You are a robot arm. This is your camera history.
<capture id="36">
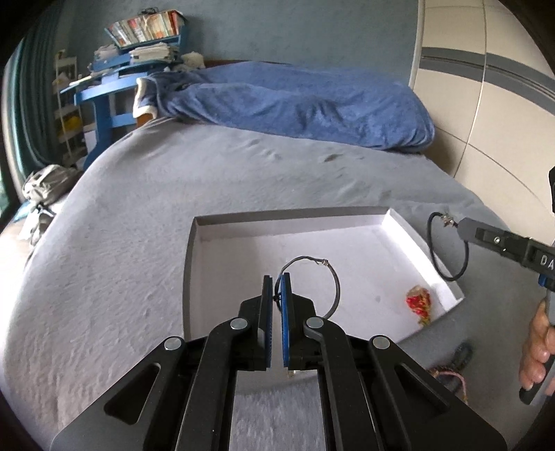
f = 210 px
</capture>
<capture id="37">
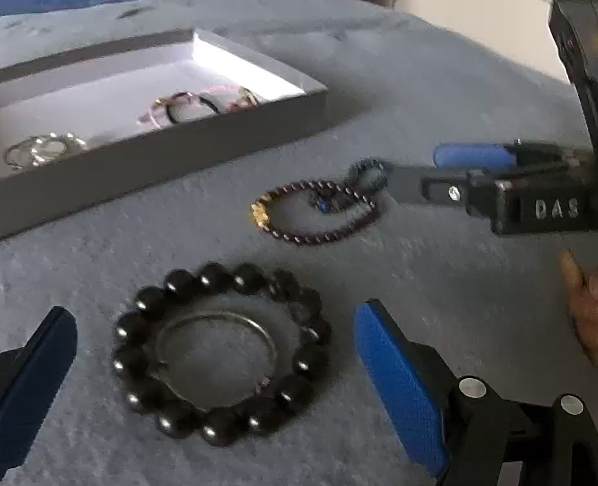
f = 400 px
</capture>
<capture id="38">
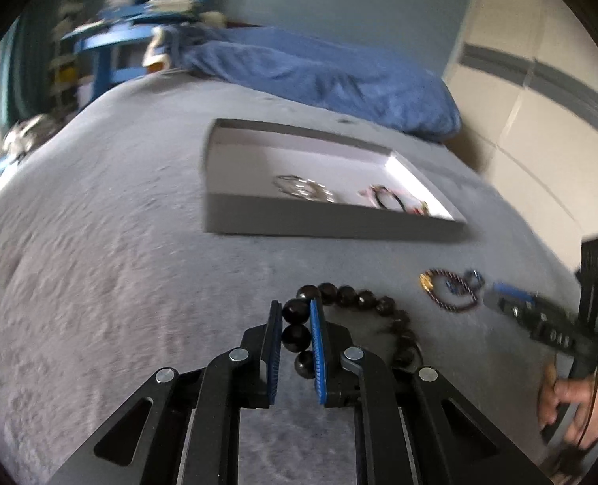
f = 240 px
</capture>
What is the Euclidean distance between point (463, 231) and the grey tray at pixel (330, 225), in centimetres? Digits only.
26.0
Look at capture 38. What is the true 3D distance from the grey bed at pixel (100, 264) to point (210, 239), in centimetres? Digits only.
8.5
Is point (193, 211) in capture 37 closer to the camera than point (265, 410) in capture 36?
Nope.
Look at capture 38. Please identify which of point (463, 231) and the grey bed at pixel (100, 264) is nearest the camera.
grey bed at pixel (100, 264)
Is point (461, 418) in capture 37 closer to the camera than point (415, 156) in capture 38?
Yep.
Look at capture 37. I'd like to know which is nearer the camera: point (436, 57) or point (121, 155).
point (121, 155)
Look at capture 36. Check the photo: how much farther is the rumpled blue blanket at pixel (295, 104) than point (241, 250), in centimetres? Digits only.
51.2
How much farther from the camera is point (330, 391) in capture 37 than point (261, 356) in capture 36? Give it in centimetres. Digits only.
7.9
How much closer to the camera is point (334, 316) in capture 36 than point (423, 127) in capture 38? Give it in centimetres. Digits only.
65.4
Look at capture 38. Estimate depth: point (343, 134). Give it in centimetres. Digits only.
50.3
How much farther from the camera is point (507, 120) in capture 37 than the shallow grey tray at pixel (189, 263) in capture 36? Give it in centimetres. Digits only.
22.0
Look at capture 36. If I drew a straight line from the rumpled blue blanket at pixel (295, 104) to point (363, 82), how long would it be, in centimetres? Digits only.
44.4
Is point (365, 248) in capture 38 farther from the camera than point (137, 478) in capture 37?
Yep.
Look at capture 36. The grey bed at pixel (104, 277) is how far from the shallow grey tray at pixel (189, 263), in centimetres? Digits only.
12.1
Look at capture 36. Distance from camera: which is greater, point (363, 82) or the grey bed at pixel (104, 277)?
point (363, 82)
